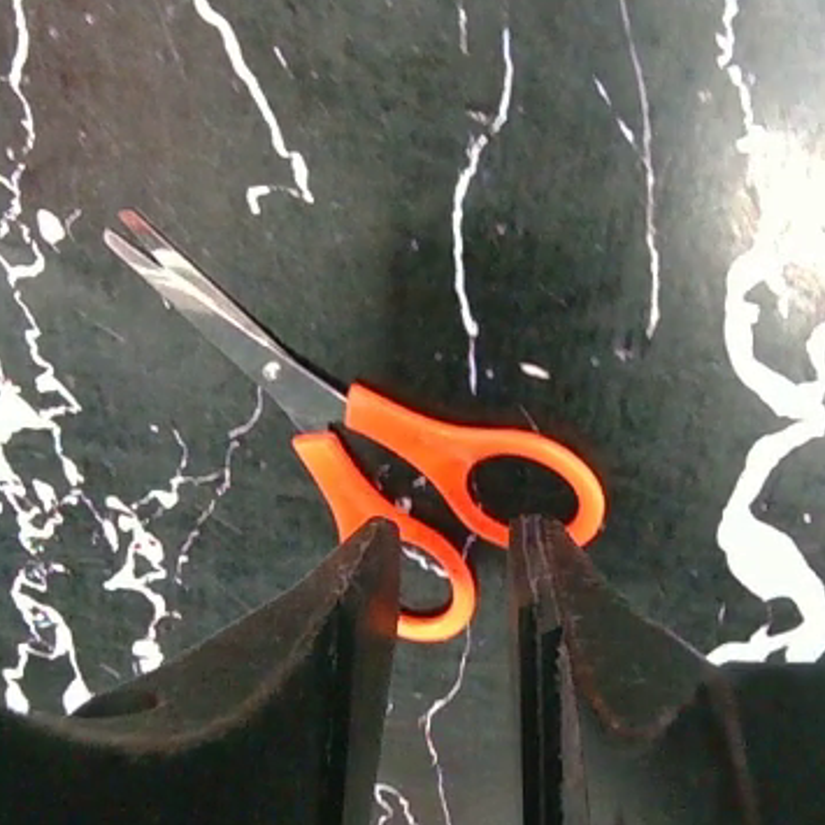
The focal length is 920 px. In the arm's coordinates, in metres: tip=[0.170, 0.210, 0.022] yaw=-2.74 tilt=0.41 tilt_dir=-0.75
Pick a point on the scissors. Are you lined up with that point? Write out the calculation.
Scissors: at (454, 472)
Spot straight below the gripper: (463, 498)
Gap right in the image ≈ -0.001 m
Gap up in the image ≈ 0.005 m
Image right, in the arm's axes = (cos(yaw), sin(yaw)) = (cos(-2.74), sin(-2.74)) = (-0.920, -0.391)
Image up, in the arm's axes = (-sin(yaw), cos(yaw)) = (0.391, -0.920)
Move = gap right * image right + gap up * image up = -0.001 * (-0.920, -0.391) + 0.005 * (0.391, -0.920) = (0.003, -0.004) m
New position = tip + move = (0.170, 0.210) + (0.003, -0.004) = (0.173, 0.206) m
Length of the move = sqrt(0.003^2 + (-0.004)^2) = 0.005 m
Lined up (within 0.02 m)? 0.005 < 0.02, so yes
